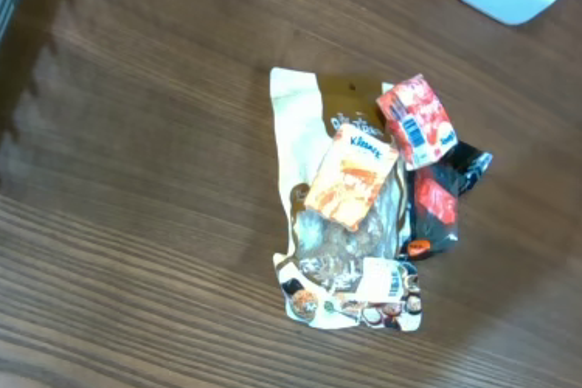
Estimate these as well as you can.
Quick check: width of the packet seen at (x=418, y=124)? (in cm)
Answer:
5.2
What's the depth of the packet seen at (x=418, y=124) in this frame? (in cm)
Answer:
43.1
